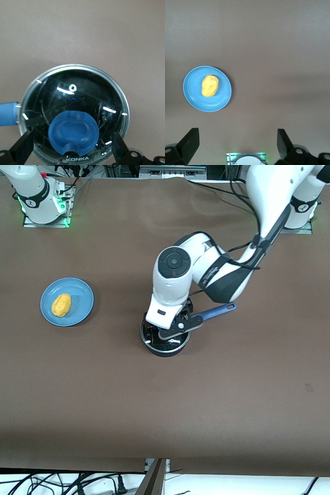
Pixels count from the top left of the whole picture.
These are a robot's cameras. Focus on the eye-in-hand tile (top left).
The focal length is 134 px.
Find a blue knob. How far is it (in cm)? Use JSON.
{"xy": [74, 132], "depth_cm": 16.4}
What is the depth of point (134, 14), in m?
0.275
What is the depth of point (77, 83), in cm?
19.4
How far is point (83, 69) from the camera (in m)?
0.190
